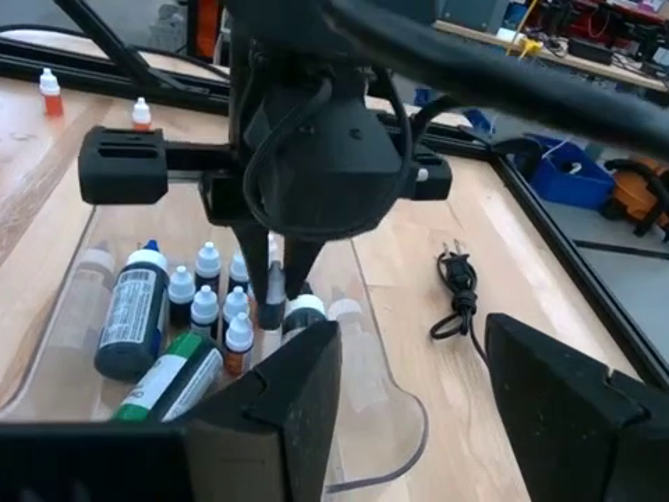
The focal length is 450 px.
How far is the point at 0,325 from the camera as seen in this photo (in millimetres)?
303

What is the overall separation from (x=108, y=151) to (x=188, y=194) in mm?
272

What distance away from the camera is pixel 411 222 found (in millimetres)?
506

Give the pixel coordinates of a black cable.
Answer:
(459, 296)

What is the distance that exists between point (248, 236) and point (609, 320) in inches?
15.06

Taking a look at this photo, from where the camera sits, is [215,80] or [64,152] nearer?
[64,152]

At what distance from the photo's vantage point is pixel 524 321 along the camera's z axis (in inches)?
16.32

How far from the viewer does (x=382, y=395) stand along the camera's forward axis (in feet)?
1.047

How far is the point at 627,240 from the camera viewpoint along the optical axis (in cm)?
241.7

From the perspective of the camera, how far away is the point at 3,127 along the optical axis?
1.561 feet

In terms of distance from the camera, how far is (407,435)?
0.975ft

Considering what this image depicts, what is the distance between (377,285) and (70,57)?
49.0 cm

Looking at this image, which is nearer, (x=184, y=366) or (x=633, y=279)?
(x=184, y=366)

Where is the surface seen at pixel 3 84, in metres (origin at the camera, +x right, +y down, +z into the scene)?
(-0.374, -0.189, 0.542)

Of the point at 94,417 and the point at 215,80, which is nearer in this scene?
the point at 94,417

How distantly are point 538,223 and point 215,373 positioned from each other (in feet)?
1.469

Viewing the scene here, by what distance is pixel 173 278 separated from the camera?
32.1 centimetres

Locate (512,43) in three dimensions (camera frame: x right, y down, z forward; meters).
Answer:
(0.830, -0.966, 2.044)
